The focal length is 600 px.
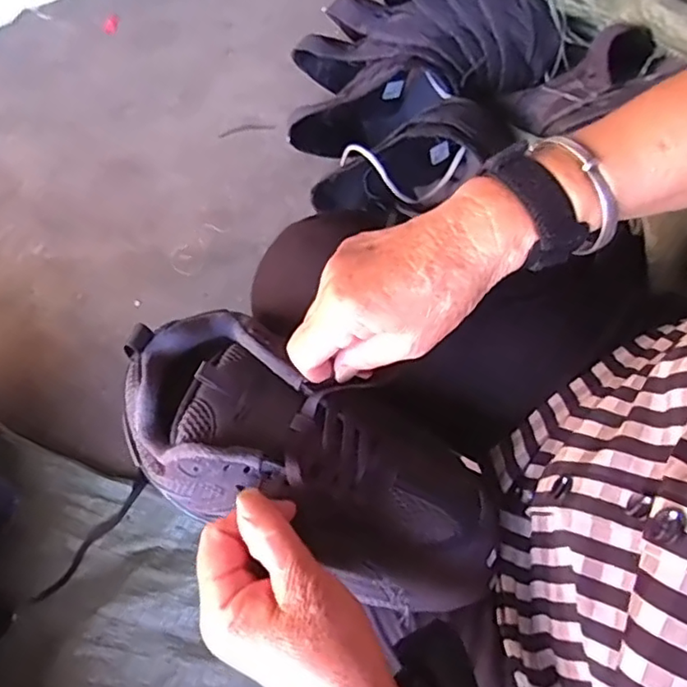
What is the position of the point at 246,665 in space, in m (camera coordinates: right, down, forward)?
(-0.046, 0.152, 0.285)

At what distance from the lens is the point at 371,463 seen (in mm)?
348

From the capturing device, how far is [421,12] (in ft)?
2.501

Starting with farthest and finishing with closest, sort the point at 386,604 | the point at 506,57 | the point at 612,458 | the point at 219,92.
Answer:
the point at 219,92
the point at 506,57
the point at 386,604
the point at 612,458

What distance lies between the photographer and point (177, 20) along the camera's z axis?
91.8cm

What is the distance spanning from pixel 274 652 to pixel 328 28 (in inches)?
34.45

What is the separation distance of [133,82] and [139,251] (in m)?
0.267

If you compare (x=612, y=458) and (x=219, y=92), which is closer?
(x=612, y=458)

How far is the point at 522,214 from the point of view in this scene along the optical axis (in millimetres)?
295

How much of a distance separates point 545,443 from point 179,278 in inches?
23.55

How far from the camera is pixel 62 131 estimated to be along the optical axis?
0.889 m

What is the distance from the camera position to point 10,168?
87.0 centimetres

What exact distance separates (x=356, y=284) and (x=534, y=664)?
0.768ft

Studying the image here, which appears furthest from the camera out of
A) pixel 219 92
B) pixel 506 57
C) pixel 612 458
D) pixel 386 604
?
pixel 219 92

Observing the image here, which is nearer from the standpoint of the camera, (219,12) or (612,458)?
(612,458)

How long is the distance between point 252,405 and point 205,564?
87mm

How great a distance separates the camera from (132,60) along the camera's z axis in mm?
902

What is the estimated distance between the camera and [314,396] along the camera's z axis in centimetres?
35.2

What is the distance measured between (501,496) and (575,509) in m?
0.086

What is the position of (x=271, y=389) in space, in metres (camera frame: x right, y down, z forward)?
(-0.041, 0.026, 0.347)

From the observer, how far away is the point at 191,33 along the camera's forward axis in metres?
0.913

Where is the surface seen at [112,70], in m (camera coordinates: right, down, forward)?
(-0.346, -0.409, 0.899)

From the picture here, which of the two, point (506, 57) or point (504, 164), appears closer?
point (504, 164)
